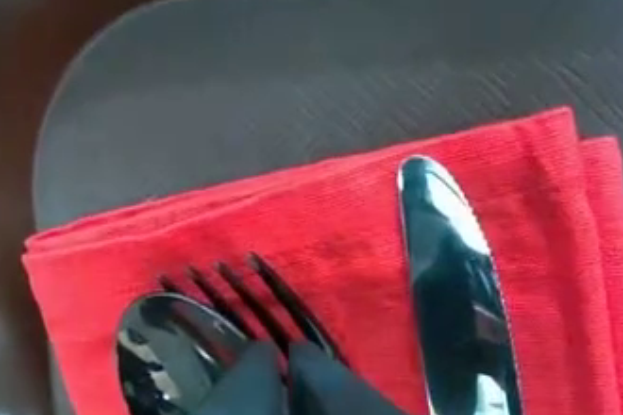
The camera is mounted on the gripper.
> whats the distance gripper tips -> the red napkin at (310, 215)
Use cm. Reply in plain English.
The gap is 2.9 cm.
> What is the fingertip distance to the thin silvery utensil blade at (474, 395), in cm? Reply in plain English.
It measures 3.2 cm.
